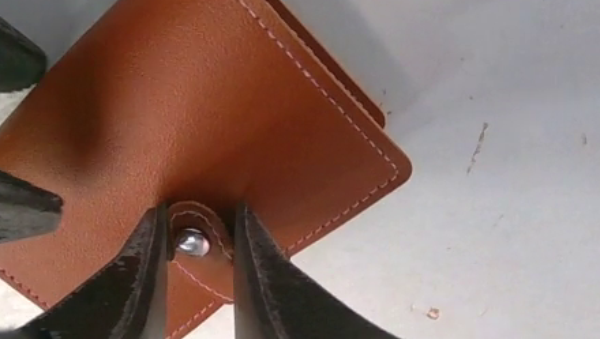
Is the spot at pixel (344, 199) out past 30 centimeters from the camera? No.
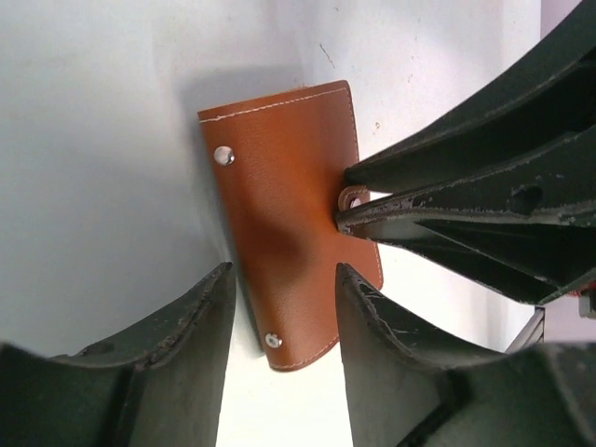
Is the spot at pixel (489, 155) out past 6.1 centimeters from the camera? Yes.
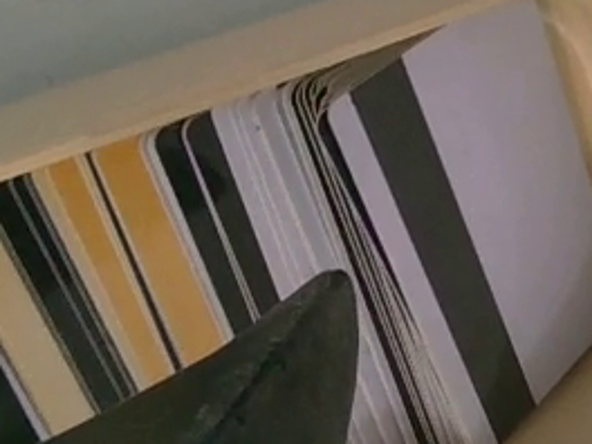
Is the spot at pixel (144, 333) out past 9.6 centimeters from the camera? Yes.
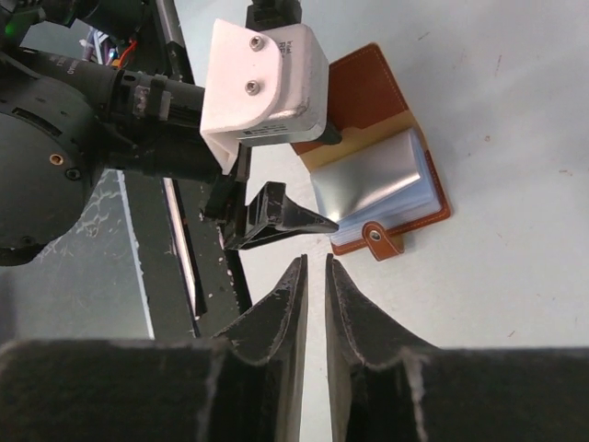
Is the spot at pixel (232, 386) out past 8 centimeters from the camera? No.
